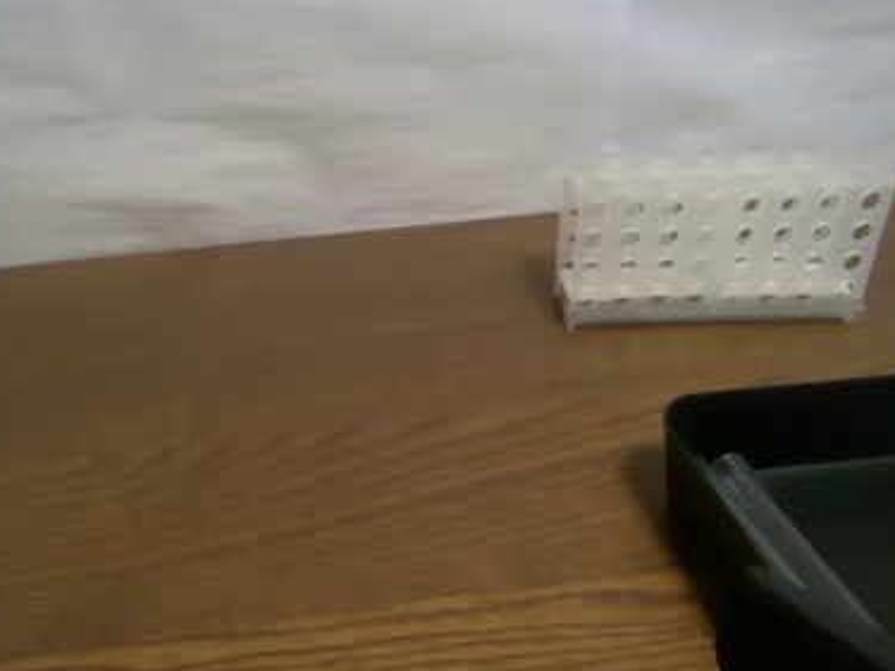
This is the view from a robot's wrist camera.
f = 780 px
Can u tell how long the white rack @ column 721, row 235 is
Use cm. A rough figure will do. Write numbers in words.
nineteen centimetres

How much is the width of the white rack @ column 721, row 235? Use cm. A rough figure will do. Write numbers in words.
ten centimetres

